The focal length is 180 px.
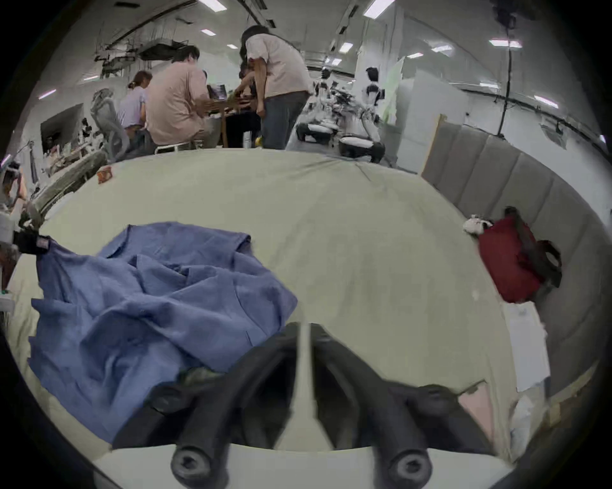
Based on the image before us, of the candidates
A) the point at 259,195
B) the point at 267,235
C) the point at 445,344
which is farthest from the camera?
the point at 259,195

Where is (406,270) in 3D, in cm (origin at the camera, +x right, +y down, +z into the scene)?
(17.1, 4.3, 27.6)

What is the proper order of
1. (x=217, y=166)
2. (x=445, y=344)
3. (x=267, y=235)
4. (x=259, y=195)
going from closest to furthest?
(x=445, y=344)
(x=267, y=235)
(x=259, y=195)
(x=217, y=166)

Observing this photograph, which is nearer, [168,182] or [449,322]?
[449,322]

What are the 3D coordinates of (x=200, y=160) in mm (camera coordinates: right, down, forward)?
(-389, -312, 547)

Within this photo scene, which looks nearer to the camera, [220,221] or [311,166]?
[220,221]

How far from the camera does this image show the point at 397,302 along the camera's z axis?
0.745 feet

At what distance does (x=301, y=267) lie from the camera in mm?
257

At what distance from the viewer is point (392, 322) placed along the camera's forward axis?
204 mm

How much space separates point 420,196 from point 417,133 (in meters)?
2.552

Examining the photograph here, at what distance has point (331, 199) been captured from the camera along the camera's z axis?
418 millimetres

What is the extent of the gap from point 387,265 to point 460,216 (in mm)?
484

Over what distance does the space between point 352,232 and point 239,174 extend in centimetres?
35.3

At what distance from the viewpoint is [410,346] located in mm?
179

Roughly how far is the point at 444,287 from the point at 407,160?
2.932m

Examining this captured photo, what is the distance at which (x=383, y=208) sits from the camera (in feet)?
1.387

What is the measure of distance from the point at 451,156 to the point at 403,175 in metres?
0.235

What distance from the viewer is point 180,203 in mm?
342

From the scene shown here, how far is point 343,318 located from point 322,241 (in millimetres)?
139

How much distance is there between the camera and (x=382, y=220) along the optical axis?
0.382 m

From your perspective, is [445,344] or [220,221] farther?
[220,221]

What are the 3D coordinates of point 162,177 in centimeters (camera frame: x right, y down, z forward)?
(-45.8, -21.5, 43.2)

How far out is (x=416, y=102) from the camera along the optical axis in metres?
1.788
